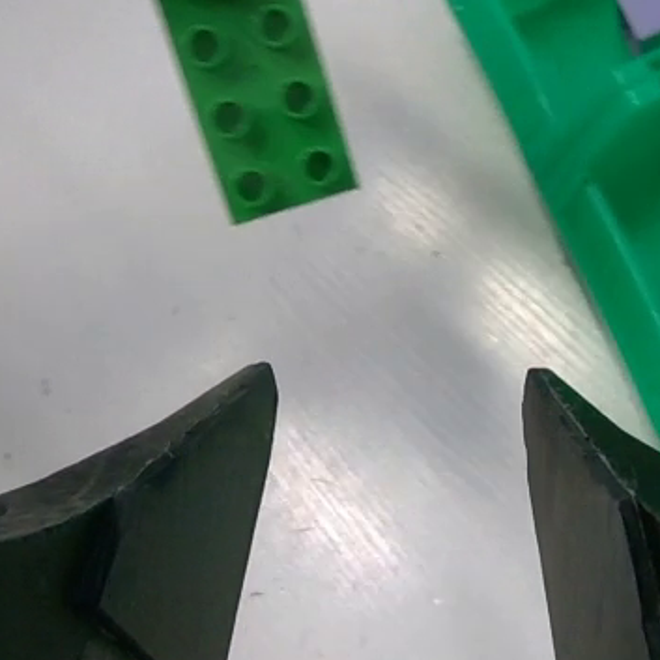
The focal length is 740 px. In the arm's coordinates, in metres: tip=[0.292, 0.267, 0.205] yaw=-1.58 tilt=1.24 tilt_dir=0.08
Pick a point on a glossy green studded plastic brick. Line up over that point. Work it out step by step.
Glossy green studded plastic brick: at (258, 71)
Spot straight below the gripper: (517, 476)
Offset right in the image ≈ -0.027 m
Offset up in the image ≈ 0.067 m
Image right, in the arm's axes = (cos(yaw), sin(yaw)) = (cos(-1.58), sin(-1.58)) = (-0.009, -1.000)
Image up, in the arm's axes = (-sin(yaw), cos(yaw)) = (1.000, -0.009)
Move = offset right × image right + offset up × image up = -0.027 × (-0.009, -1.000) + 0.067 × (1.000, -0.009) = (0.067, 0.026) m
New position = tip + move = (0.292, 0.267) + (0.067, 0.026) = (0.359, 0.293) m
Length of the move = √(0.067² + 0.026²) = 0.072 m
Lined up before moving (within 0.02 m)? 0.072 ≥ 0.02, so no
